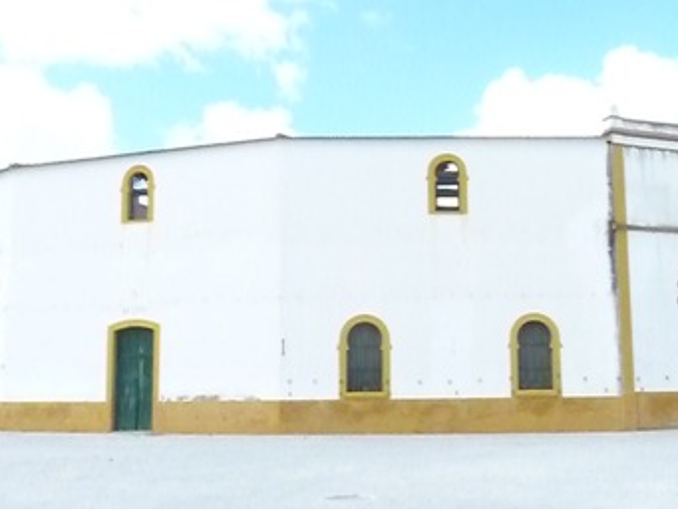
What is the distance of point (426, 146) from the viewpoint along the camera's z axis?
23429mm

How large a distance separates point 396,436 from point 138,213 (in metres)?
9.35

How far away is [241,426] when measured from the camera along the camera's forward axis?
22.5 meters

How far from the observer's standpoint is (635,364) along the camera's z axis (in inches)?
887

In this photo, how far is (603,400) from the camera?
73.3ft

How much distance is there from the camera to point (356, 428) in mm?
22089

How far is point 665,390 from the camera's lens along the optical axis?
22.7m

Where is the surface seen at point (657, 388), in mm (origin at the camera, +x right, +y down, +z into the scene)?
(8045, 3399, 22661)

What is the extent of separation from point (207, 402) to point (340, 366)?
3.48 m

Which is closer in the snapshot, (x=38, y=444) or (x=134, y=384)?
(x=38, y=444)

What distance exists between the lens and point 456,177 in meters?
23.5

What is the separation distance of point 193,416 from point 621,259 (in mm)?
11481

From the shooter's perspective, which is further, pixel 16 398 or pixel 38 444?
pixel 16 398

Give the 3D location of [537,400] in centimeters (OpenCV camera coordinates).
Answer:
(489, 360, 2225)

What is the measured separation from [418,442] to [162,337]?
25.2 feet

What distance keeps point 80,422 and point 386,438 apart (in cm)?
850

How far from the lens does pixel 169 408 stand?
23371 mm

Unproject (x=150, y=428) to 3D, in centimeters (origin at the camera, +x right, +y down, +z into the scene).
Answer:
(-482, 447, 2392)

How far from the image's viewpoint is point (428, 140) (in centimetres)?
2341

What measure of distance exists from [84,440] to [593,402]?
12.2 m
